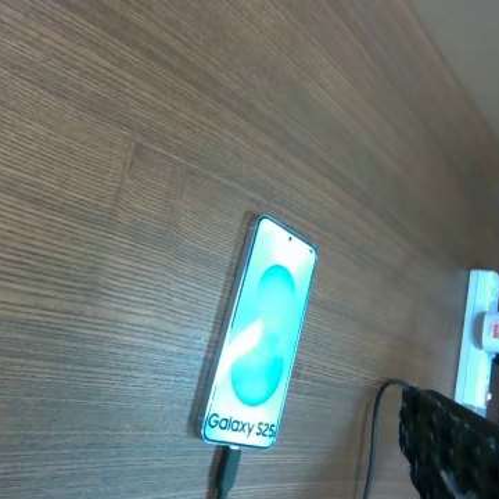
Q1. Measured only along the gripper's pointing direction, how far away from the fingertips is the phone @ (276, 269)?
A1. 19.7 cm

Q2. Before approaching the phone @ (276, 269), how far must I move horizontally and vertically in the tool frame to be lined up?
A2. right by 5.2 cm and down by 7.3 cm

